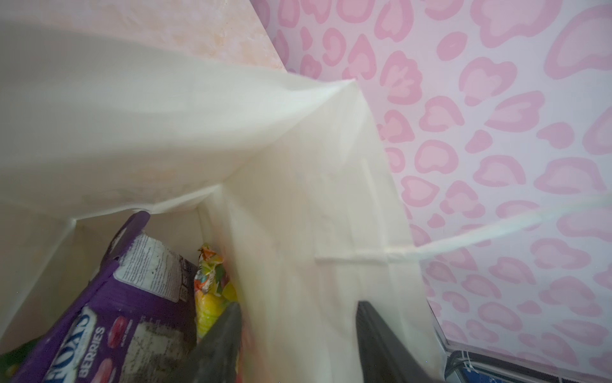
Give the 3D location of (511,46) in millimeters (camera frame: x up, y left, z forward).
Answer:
(179, -283, 284)

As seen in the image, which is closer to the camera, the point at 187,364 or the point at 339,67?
the point at 187,364

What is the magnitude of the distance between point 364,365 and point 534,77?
0.41 meters

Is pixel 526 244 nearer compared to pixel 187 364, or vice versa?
pixel 187 364

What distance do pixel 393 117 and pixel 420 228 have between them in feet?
0.81

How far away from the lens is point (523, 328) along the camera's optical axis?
0.45 meters

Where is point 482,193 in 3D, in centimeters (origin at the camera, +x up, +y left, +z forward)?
(-0.4, -33.3, 38.6)

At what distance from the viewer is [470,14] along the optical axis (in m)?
0.29

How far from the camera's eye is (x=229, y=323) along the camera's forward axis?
0.08 meters

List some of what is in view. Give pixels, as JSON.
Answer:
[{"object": "open paper bag", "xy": [298, 199]}, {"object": "purple packet", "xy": [139, 298]}]

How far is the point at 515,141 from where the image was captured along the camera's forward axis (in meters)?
0.33

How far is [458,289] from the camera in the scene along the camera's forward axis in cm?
50.3

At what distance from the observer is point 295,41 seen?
0.47 meters

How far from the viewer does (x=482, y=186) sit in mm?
381

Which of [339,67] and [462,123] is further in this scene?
[339,67]

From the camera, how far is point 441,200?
0.44 meters

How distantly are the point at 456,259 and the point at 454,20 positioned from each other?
42.5 centimetres

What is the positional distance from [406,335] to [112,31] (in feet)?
1.39
